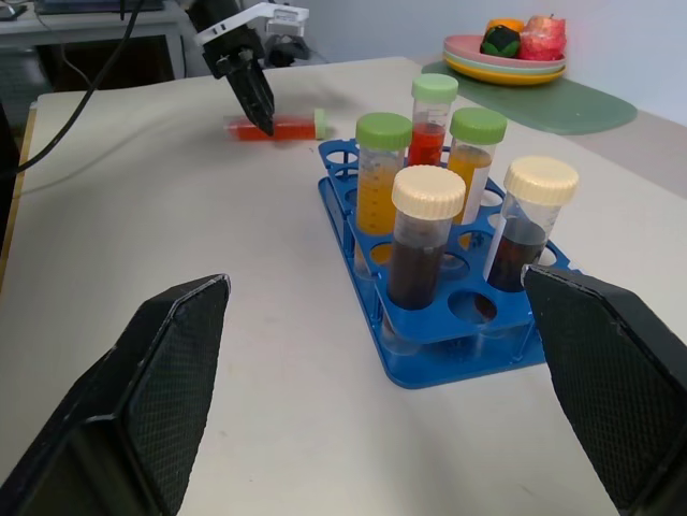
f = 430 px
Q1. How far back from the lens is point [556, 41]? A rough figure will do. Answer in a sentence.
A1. Point [556, 41] is at a depth of 67 cm.

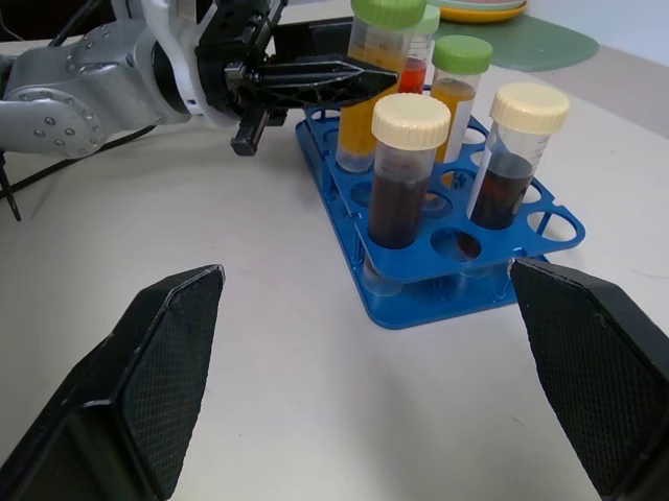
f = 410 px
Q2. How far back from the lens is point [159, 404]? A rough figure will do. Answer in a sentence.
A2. Point [159, 404] is at a depth of 7 cm.

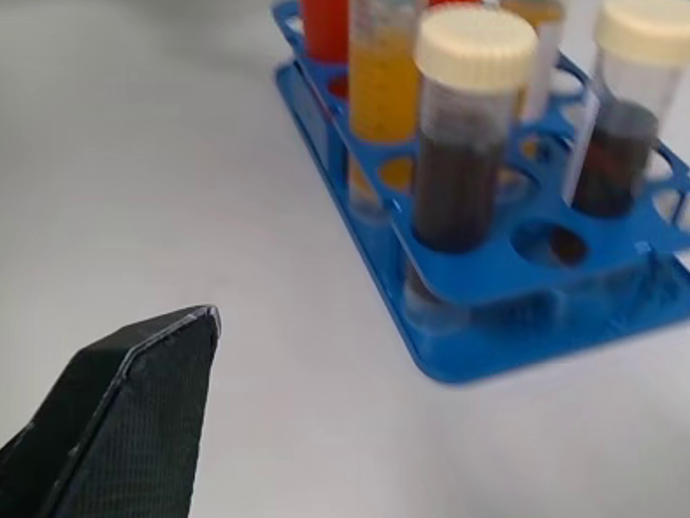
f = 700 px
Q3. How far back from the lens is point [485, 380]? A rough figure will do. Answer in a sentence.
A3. Point [485, 380] is at a depth of 25 cm.

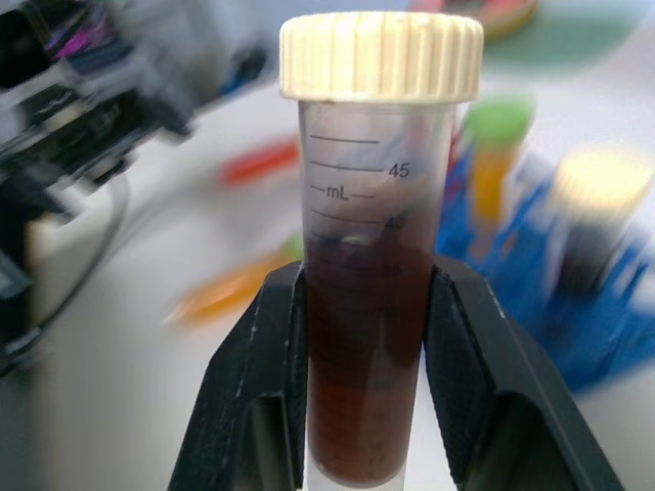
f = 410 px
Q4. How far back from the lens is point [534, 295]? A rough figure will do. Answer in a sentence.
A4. Point [534, 295] is at a depth of 21 cm.

